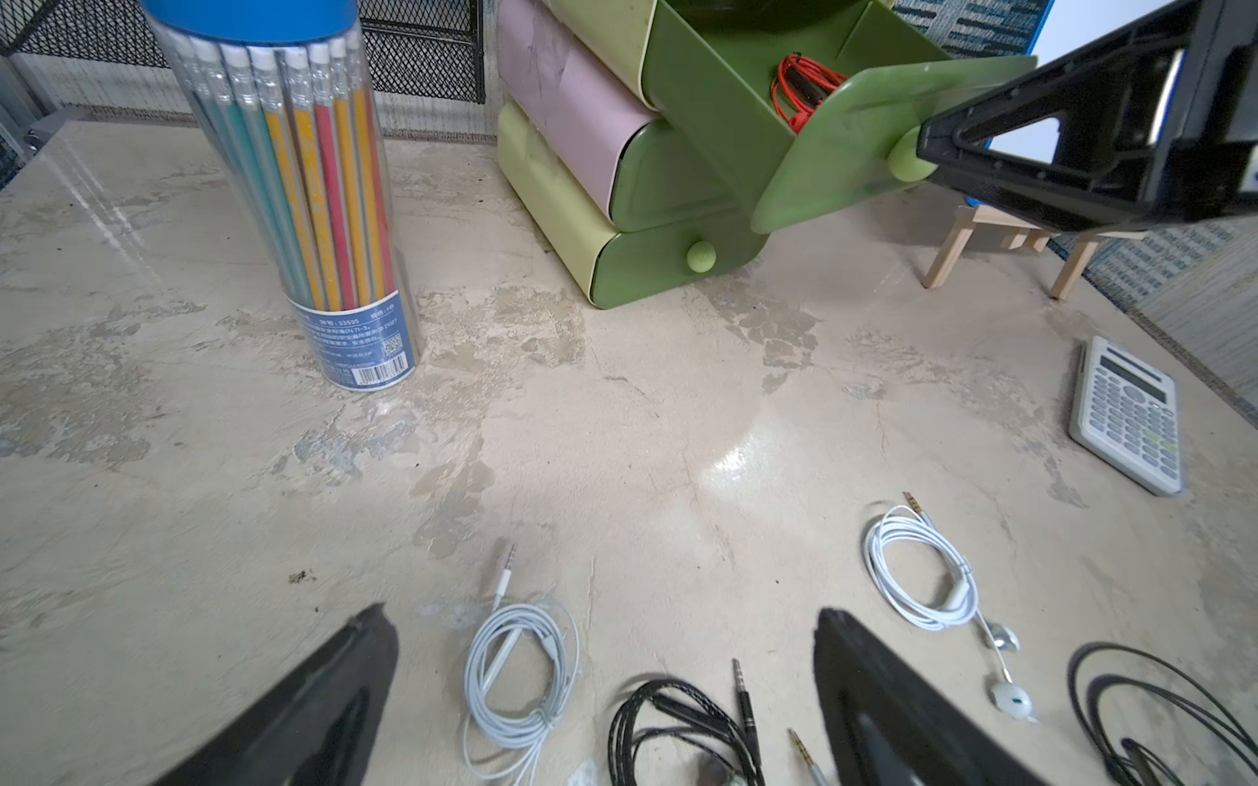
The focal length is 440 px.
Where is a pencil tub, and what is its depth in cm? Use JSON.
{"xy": [268, 63], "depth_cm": 15.3}
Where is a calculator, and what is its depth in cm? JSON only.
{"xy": [1124, 424], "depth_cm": 38.9}
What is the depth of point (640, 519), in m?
0.27
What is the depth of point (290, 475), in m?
0.25
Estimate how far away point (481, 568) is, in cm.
24.2
